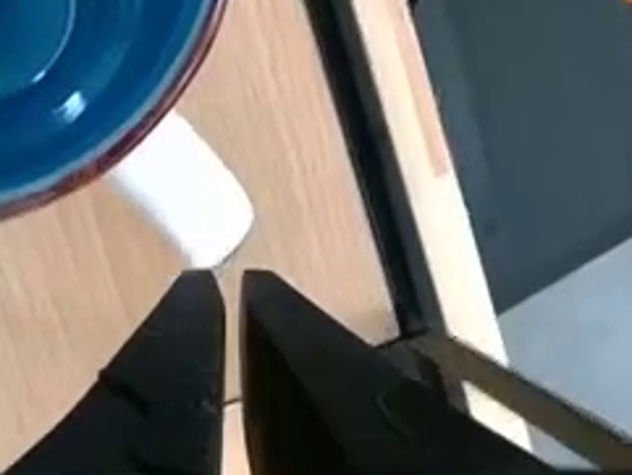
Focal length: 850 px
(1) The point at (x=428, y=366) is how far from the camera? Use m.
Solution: 0.231m, roughly.
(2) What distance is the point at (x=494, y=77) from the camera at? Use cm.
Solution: Looks like 117.2cm.
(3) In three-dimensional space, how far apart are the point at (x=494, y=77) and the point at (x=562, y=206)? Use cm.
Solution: Approximately 20.1cm.
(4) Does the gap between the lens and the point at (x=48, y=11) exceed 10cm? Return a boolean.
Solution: True
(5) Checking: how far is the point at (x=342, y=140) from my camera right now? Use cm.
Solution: 23.4cm from the camera.
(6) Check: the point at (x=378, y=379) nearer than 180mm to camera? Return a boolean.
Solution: True
